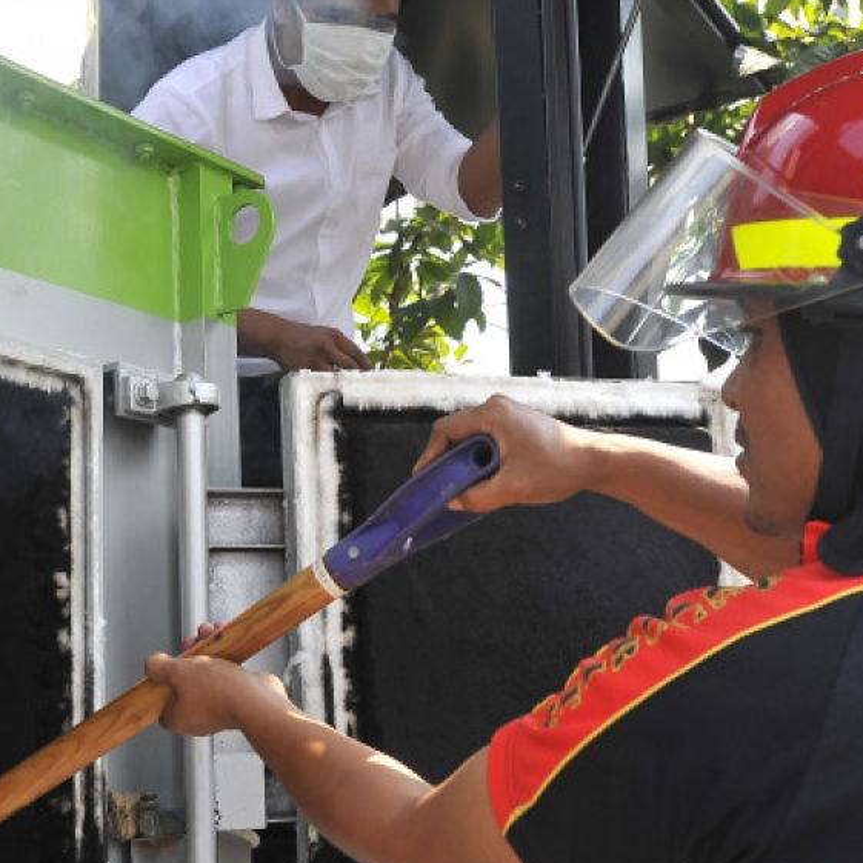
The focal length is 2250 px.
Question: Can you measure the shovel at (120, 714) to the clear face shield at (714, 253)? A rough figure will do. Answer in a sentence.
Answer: As the crow flies, the shovel at (120, 714) to the clear face shield at (714, 253) is 2 feet.

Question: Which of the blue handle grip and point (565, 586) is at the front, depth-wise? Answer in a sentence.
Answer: The nearer to the camera, of the blue handle grip and point (565, 586), is the blue handle grip.

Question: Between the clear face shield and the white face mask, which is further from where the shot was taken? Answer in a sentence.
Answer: Depth comparison of the white face mask and the clear face shield: the farther is the white face mask.

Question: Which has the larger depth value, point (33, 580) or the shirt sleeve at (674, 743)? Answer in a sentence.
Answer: Ranking point (33, 580) and the shirt sleeve at (674, 743) by depth, the farther comes out as point (33, 580).

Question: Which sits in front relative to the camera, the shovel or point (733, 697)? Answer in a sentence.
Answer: The shovel and point (733, 697) differ in depth, and the closer of them is point (733, 697).

